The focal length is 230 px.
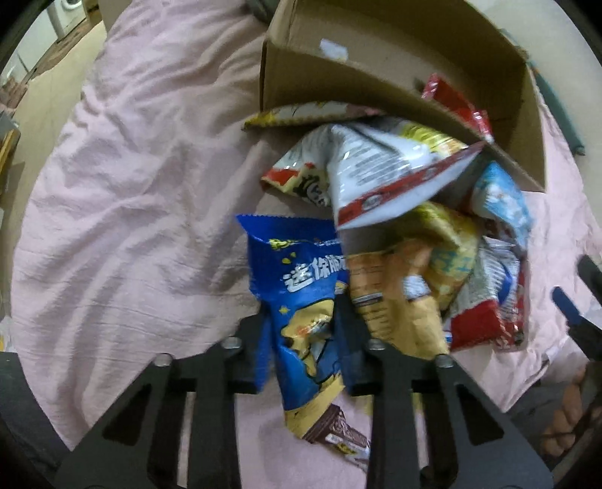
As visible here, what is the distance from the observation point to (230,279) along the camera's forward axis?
13.0 centimetres

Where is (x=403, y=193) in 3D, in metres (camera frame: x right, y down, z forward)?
(0.038, -0.018, 0.081)

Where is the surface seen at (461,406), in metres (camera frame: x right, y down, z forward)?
(0.052, 0.053, 0.047)

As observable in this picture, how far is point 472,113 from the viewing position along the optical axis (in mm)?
156

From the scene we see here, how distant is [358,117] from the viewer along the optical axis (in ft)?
0.338

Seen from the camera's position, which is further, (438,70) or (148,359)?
(438,70)

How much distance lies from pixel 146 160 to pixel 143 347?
0.122 m

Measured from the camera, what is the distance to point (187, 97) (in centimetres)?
13.7

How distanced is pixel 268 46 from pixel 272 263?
0.331 ft

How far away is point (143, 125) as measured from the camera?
0.409 feet

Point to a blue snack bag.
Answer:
(301,301)

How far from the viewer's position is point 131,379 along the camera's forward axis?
9.1 centimetres

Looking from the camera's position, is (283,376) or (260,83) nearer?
(283,376)

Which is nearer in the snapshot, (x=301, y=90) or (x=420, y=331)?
(x=420, y=331)

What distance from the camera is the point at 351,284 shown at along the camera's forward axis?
109 millimetres

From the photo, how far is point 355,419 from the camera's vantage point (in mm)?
121

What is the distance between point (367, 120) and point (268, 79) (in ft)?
0.200

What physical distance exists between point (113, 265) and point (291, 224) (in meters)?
0.117
